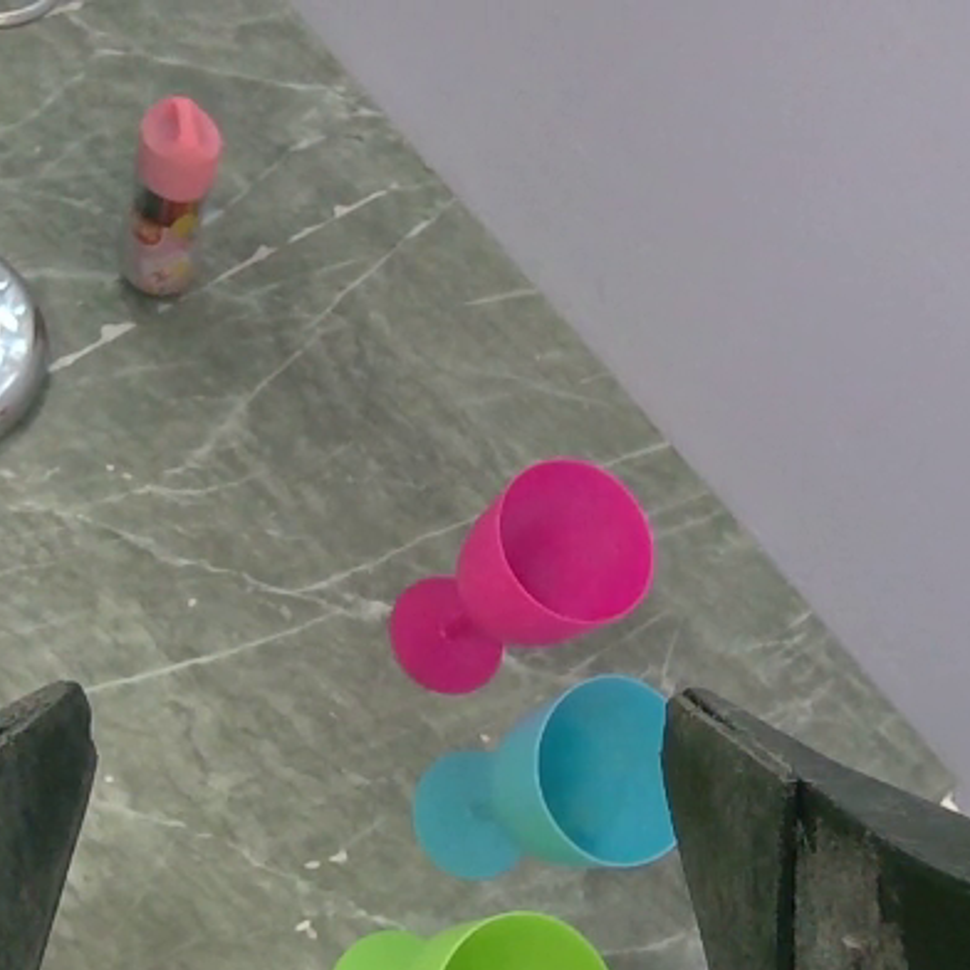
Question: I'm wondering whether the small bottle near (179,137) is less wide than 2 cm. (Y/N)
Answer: N.

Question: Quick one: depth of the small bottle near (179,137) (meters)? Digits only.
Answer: 0.498

